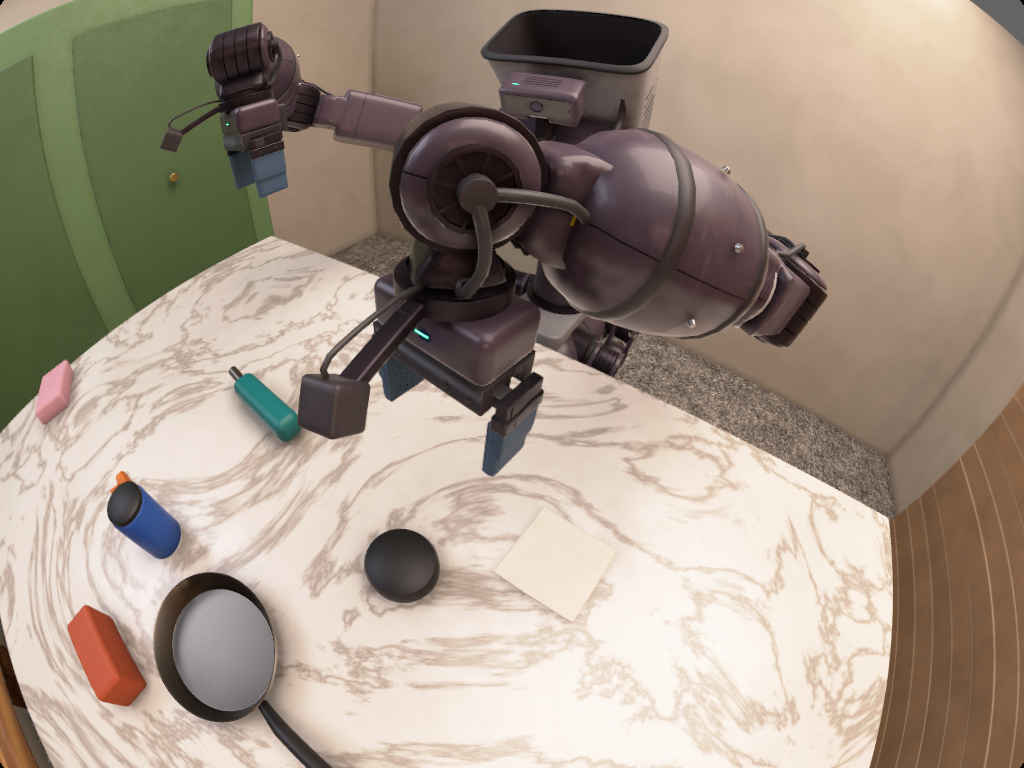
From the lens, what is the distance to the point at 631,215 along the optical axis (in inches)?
6.25

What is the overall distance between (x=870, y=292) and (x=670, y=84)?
136.1 cm

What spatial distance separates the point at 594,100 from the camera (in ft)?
1.886

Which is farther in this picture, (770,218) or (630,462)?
(770,218)

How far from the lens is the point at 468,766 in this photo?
0.241m

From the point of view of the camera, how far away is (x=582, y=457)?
53.6 centimetres

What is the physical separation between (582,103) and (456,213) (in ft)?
1.901

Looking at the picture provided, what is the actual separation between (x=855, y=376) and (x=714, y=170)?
2.190 metres

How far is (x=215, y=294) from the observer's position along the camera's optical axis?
2.489 ft

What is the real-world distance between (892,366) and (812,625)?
1919 mm

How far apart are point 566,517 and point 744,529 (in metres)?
0.272

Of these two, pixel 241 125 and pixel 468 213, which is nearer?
pixel 468 213

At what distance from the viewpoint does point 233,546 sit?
1.210 feet

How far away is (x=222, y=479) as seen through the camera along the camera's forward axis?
0.432 metres

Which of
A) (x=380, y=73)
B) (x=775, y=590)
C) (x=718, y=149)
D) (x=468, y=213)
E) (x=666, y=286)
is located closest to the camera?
(x=468, y=213)

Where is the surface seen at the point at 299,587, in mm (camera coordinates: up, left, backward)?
(-236, 246, -355)

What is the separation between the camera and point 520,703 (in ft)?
0.975

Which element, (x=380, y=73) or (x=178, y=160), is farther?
(x=380, y=73)

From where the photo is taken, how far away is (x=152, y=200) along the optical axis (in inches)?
33.96

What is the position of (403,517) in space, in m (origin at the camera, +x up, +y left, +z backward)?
(-0.165, 0.134, -0.442)

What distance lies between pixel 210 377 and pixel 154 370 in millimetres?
184

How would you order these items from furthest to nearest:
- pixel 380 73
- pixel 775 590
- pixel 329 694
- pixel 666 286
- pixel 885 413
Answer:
pixel 380 73 > pixel 885 413 > pixel 775 590 > pixel 329 694 > pixel 666 286

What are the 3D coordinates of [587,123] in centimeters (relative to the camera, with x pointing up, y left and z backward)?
(51.0, -14.8, -62.2)
